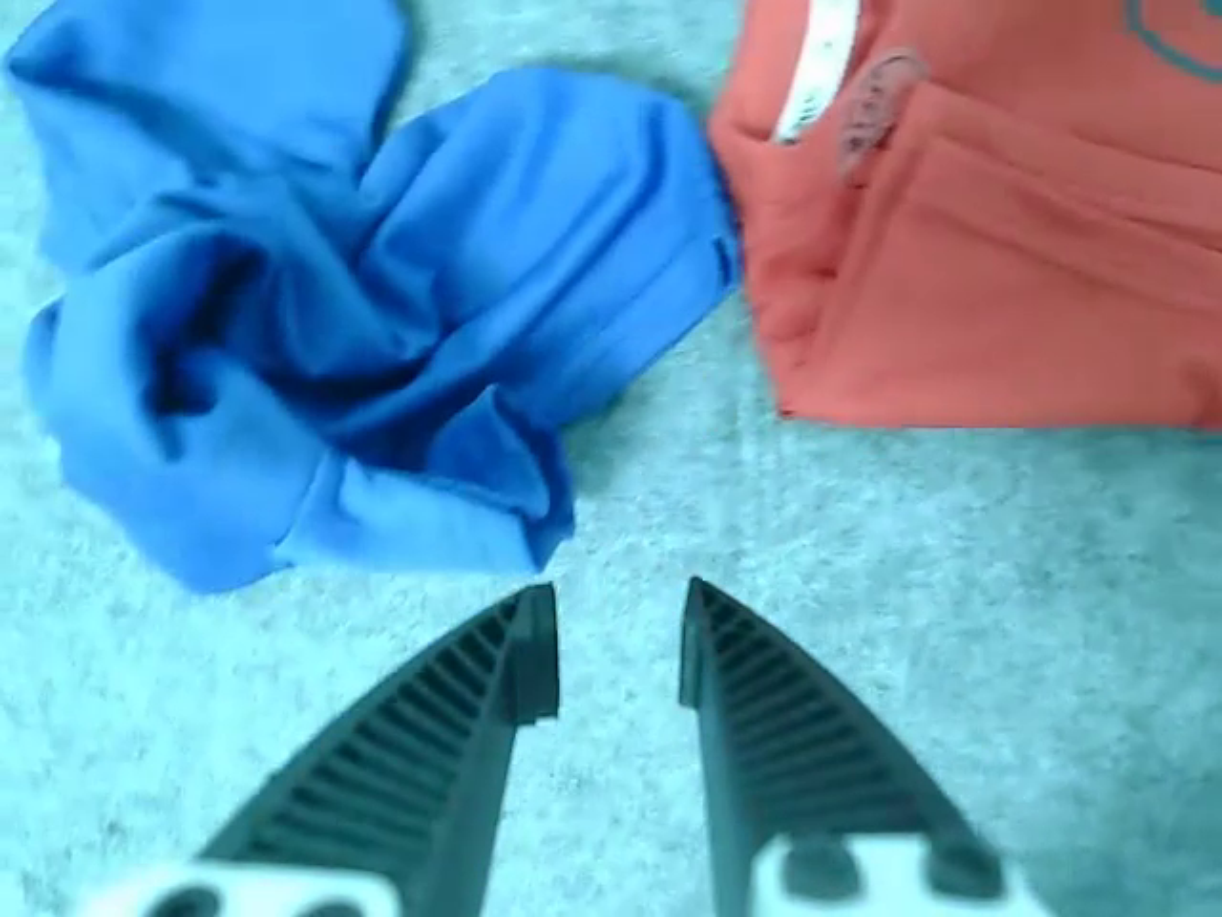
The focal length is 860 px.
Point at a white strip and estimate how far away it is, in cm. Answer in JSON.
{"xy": [829, 39], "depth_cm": 20.8}
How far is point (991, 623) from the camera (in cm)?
25.0
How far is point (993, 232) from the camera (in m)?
0.217
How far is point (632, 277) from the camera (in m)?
0.252
